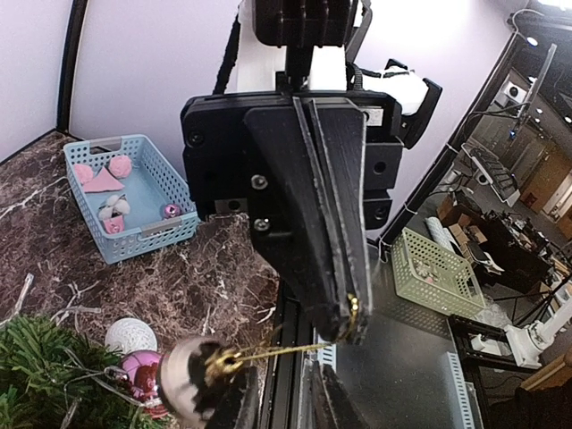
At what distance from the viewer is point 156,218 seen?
23.71 inches

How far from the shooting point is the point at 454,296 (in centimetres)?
69.9

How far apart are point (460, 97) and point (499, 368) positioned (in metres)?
0.752

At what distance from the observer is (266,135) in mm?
101

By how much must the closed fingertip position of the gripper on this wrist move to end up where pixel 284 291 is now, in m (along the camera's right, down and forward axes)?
(0.009, 0.097, 0.504)

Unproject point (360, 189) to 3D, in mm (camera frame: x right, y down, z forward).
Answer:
(25, -8, 91)

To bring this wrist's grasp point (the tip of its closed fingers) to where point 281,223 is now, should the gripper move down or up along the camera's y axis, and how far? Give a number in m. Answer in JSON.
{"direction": "up", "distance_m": 0.051}

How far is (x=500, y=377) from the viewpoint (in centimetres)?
62.4

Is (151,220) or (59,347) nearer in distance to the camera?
(59,347)

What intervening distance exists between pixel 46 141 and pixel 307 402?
0.843 m

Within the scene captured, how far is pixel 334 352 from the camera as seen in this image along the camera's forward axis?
1.724ft

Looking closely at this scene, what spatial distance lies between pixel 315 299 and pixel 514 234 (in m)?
3.707

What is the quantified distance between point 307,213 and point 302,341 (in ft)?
1.613

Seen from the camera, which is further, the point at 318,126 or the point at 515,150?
the point at 515,150

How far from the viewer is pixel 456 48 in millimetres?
548

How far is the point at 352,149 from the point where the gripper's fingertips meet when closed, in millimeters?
80

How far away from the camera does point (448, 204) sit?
3.350m

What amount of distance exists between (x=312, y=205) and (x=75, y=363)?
6.28 inches

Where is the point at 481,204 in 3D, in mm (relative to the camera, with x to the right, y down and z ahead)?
(2728, -155, 3515)

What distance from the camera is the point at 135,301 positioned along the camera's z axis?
1.472ft

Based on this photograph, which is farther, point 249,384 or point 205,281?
point 205,281

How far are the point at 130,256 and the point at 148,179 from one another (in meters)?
0.243

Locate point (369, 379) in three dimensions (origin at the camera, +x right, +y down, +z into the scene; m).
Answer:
(0.170, 0.307, 0.503)

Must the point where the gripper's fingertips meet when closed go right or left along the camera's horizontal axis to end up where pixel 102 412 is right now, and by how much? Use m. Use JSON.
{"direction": "left", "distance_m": 0.099}

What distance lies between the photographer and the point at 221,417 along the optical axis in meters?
0.062

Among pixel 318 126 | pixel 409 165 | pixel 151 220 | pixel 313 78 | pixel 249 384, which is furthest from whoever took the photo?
pixel 409 165

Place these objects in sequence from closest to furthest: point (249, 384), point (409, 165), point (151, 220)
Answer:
point (249, 384) < point (151, 220) < point (409, 165)
